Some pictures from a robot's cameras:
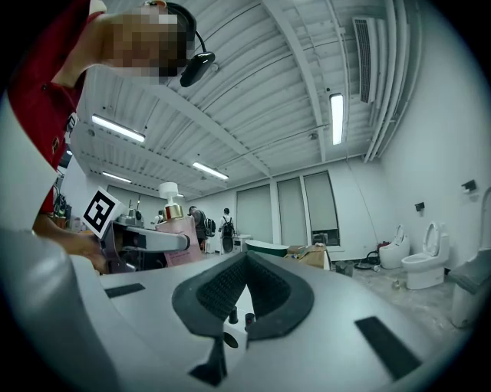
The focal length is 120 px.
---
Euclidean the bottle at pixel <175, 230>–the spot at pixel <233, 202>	4.46 meters
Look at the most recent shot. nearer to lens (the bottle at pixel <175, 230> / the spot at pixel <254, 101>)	The bottle at pixel <175, 230>
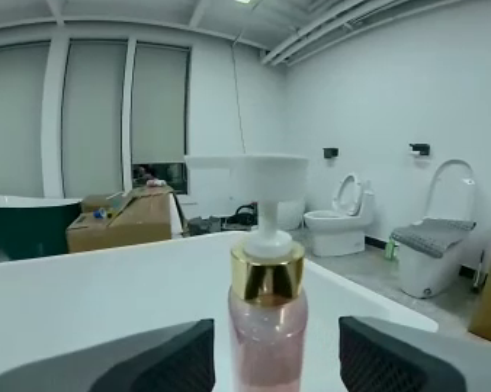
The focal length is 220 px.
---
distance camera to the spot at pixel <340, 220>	1.93 meters
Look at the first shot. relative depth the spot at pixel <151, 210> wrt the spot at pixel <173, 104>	3.43 meters
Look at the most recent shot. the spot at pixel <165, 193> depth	1.64 meters
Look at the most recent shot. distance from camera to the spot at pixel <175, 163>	3.14 meters
